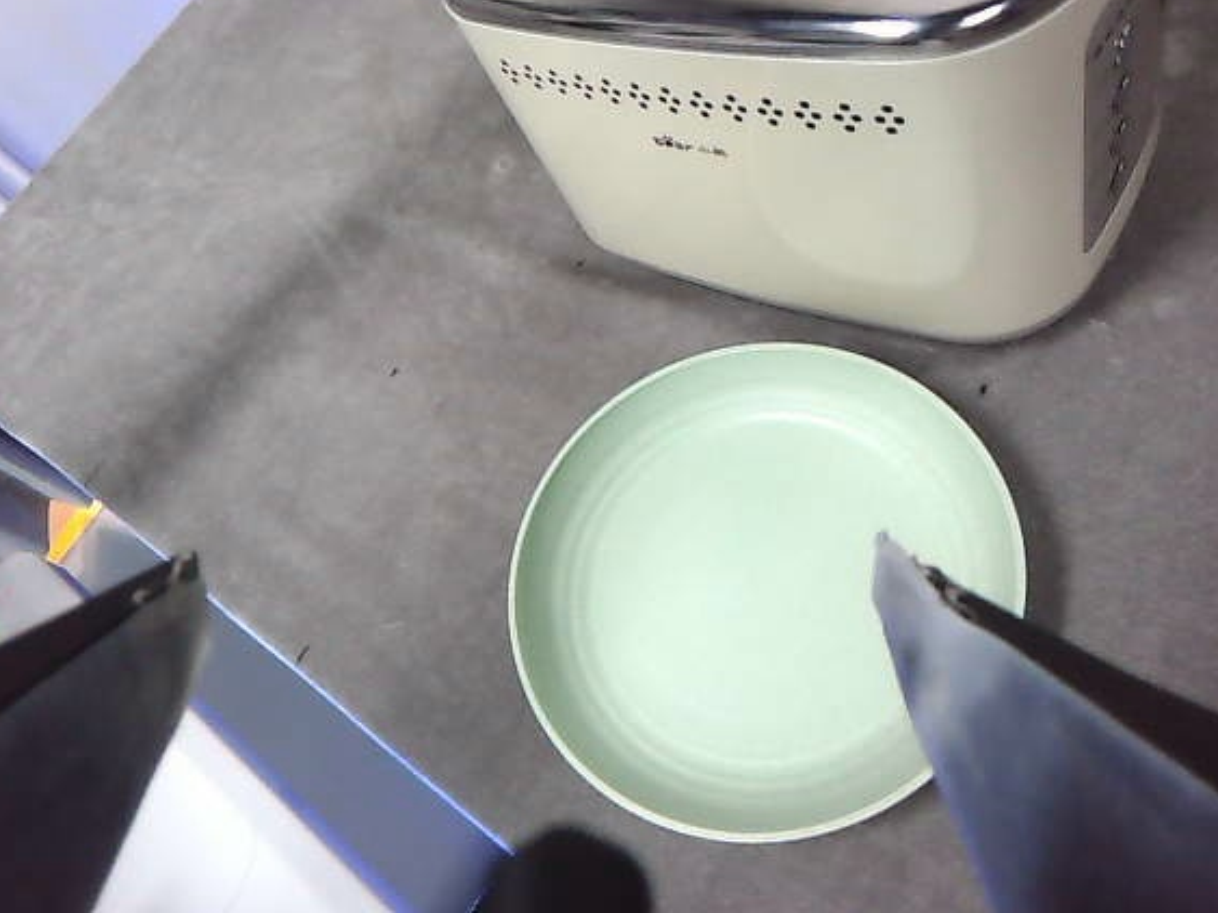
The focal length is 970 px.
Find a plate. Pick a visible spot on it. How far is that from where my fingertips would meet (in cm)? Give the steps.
Where the fingertips would meet: pixel (550, 578), depth: about 13.4 cm
Plate: pixel (771, 591), depth: about 39.1 cm
Ahead = object depth - fingertip depth = 39.1 - 13.4 = 25.7 cm
Right of the fingertips: about 8.8 cm
Down from the fingertips: about 5.5 cm
Total distance = sqrt(ahead^2 + right^2 + down^2) = sqrt(25.7^2 + 8.8^2 + 5.5^2) = 27.7 cm
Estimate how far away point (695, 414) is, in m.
0.446
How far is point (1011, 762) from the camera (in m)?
0.104
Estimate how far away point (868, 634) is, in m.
0.369
